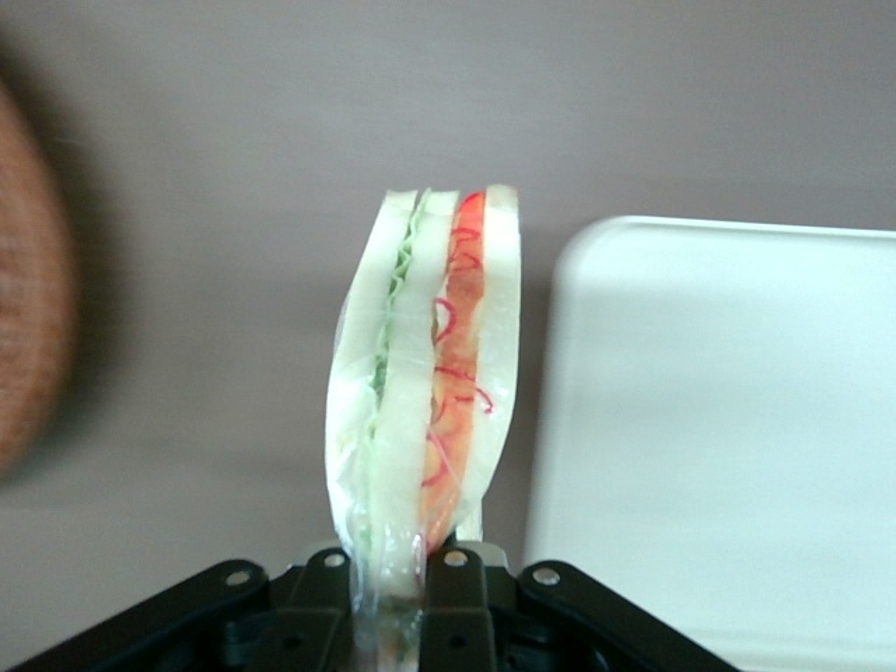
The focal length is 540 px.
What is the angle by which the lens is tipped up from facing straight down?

about 14 deg

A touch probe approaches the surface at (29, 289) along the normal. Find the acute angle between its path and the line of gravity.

about 9 deg

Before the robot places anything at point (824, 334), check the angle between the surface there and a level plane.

about 1 deg

